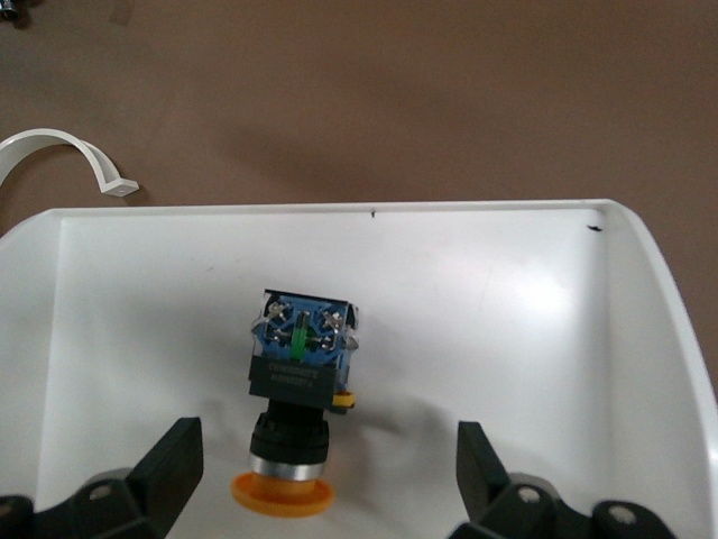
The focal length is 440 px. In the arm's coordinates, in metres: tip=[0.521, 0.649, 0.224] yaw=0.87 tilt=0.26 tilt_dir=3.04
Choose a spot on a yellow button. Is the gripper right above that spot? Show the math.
Yellow button: pixel (298, 393)
Spot straight below the gripper: (344, 415)
Gap right in the image ~ -0.015 m
Gap up in the image ~ 0.013 m
Image right, in the arm's axes = (cos(yaw), sin(yaw)) = (cos(0.87), sin(0.87)) = (0.645, 0.764)
Image up, in the arm's axes = (-sin(yaw), cos(yaw)) = (-0.764, 0.645)
Move = gap right * image right + gap up * image up = -0.015 * (0.645, 0.764) + 0.013 * (-0.764, 0.645) = (-0.020, -0.003) m
Goal = tip + move = (0.521, 0.649) + (-0.020, -0.003) = (0.501, 0.646) m
Length of the move = sqrt((-0.020)**2 + (-0.003)**2) = 0.02022 m
Lined up (within 0.02 m)? 0.02022 >= 0.02, so no
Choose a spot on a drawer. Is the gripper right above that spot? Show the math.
Drawer: pixel (539, 338)
Spot straight below the gripper: (344, 415)
Gap right in the image ~ 0.082 m
Gap up in the image ~ 0.033 m
Image right, in the arm's axes = (cos(yaw), sin(yaw)) = (cos(0.87), sin(0.87)) = (0.645, 0.764)
Image up, in the arm's axes = (-sin(yaw), cos(yaw)) = (-0.764, 0.645)
Move = gap right * image right + gap up * image up = 0.082 * (0.645, 0.764) + 0.033 * (-0.764, 0.645) = (0.028, 0.084) m
Goal = tip + move = (0.521, 0.649) + (0.028, 0.084) = (0.549, 0.733) m
Length of the move = sqrt(0.028**2 + 0.084**2) = 0.089 m
Lined up (within 0.02 m)? 0.089 >= 0.02, so no
